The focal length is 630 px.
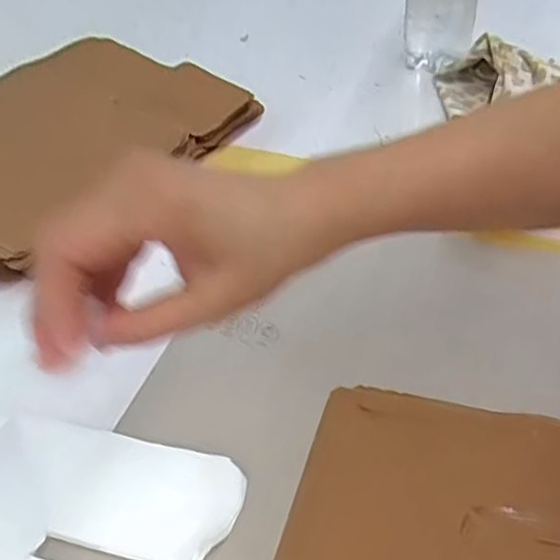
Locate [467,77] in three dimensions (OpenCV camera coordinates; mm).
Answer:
(198, -211, 647)

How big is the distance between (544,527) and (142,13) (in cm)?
70.6

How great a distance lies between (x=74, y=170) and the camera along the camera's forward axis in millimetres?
548

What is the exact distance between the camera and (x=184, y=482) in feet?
1.15

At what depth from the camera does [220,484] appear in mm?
343

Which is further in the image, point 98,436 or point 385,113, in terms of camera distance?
point 385,113

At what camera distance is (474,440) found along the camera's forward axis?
0.35 metres

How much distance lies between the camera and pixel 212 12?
0.74 m

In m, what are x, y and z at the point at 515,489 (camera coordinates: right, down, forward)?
(0.130, 0.117, 0.323)

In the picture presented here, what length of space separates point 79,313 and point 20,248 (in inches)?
9.33

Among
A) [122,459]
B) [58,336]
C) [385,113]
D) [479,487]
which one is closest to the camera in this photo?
[58,336]

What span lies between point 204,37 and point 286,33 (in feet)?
0.29

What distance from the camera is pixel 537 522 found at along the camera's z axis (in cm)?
31.0

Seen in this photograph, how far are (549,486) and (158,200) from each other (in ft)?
0.82

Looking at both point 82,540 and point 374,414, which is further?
point 374,414

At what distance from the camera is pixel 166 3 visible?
781 millimetres

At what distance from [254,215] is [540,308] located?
0.26 metres

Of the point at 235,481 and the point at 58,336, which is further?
the point at 235,481

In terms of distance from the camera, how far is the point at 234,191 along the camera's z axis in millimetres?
268

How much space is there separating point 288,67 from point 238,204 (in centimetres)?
45.8

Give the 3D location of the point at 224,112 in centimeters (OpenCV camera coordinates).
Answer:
(-4.3, -14.5, 58.4)

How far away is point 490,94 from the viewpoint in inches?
23.57

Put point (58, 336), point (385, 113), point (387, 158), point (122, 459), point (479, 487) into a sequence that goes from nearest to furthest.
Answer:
point (58, 336) → point (387, 158) → point (479, 487) → point (122, 459) → point (385, 113)
